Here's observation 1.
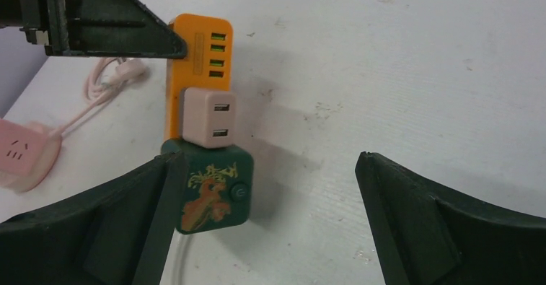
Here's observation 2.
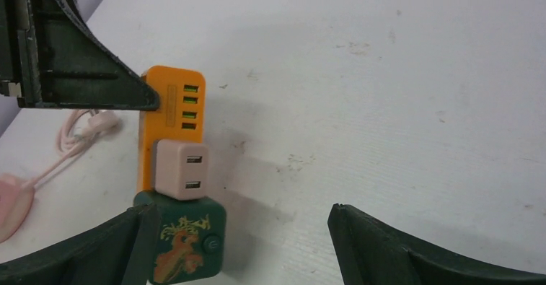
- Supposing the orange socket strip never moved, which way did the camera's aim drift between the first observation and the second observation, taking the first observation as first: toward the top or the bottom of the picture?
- the top
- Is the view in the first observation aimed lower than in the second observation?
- yes
